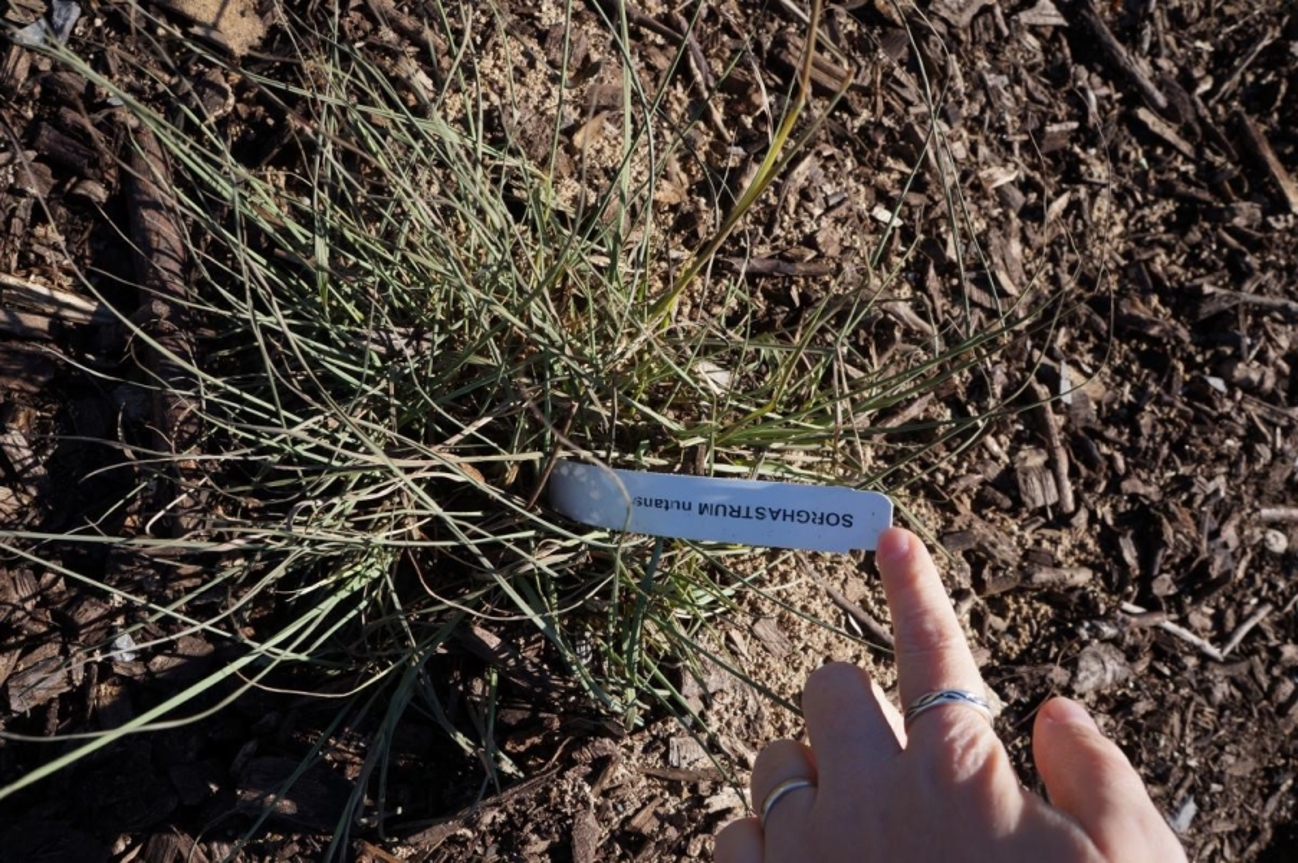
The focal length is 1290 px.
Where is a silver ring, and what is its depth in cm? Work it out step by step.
Position in the image: (947, 701)
Edges: (906, 708), (986, 701)
Size in pixels = √((986 − 906)² + (708 − 701)²) = 80 px
Actual size ≈ 2.1 cm
Distance from the camera = focal length × actual size ÷ size in pixels = 1290 × 2.1 ÷ 80 = 33.9 cm
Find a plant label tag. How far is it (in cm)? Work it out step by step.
Position in the image: (722, 509)
Edges: (549, 489), (889, 524)
Size in pixels = √((889 − 549)² + (524 − 489)²) = 342 px
Actual size ≈ 9.6 cm
Distance from the camera = focal length × actual size ÷ size in pixels = 1290 × 9.6 ÷ 342 = 36.2 cm
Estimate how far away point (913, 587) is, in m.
0.352
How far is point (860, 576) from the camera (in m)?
0.484
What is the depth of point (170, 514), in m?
0.410
